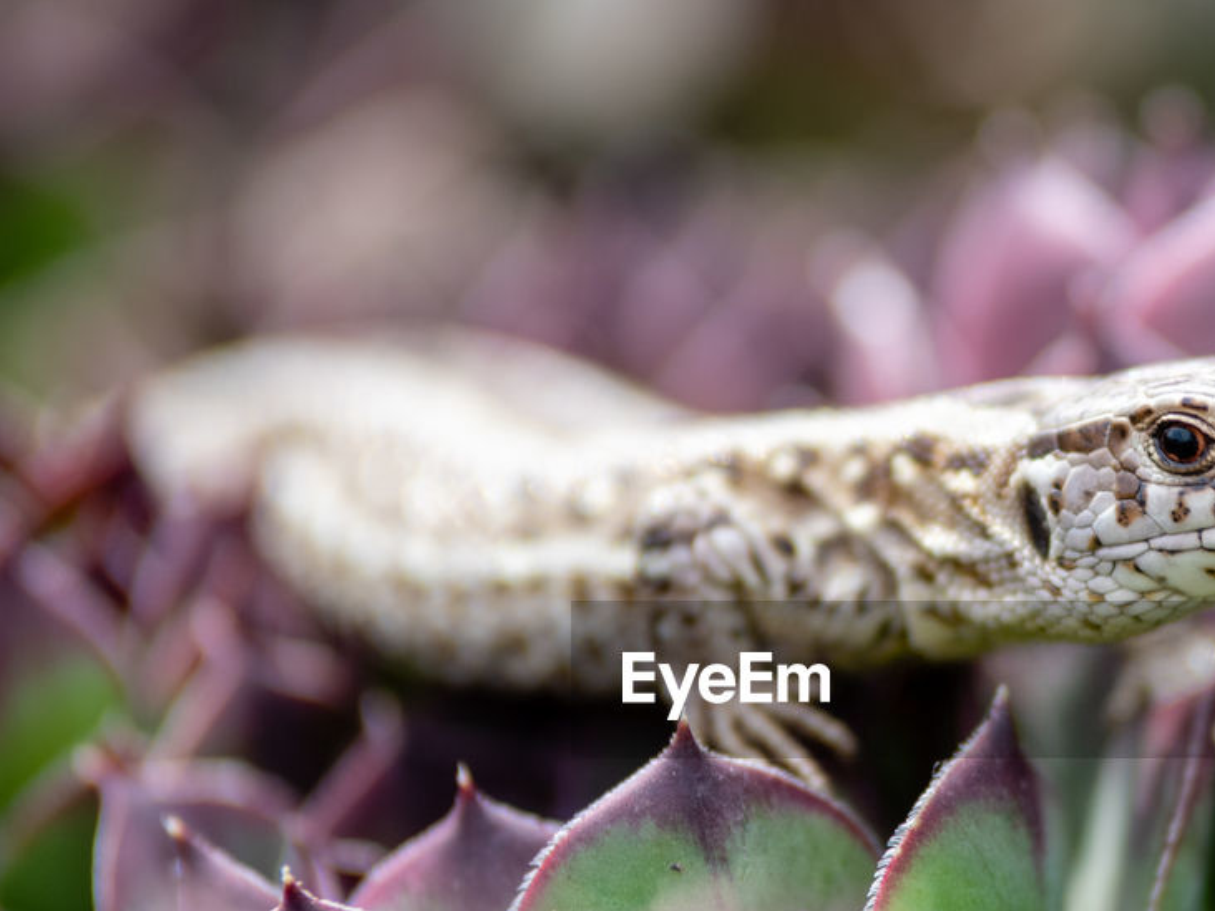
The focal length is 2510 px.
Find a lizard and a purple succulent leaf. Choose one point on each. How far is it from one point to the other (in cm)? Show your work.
Lizard: at (762, 510), depth ≈ 12.9 cm
Purple succulent leaf: at (699, 867), depth ≈ 9.4 cm
Offset across the image ≈ 1.6 cm
Depth offset = 12.9 - 9.4 = 3.5 cm
Distance = √(offset across the image² + depth offset²) = √(1.6² + 3.5²) = 3.8 cm
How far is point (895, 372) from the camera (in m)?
0.129
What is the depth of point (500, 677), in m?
0.129
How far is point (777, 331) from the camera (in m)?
0.148
